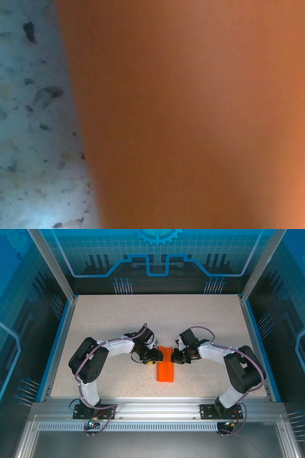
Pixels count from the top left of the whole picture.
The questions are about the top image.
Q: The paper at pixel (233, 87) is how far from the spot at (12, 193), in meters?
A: 0.047 m.
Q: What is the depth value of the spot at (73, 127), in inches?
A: 3.5 in.
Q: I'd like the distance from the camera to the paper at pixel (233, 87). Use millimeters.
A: 72 mm.
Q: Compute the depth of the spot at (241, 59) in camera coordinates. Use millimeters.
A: 71 mm.
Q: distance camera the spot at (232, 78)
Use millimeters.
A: 71 mm.
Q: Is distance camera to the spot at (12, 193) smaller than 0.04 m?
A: No.
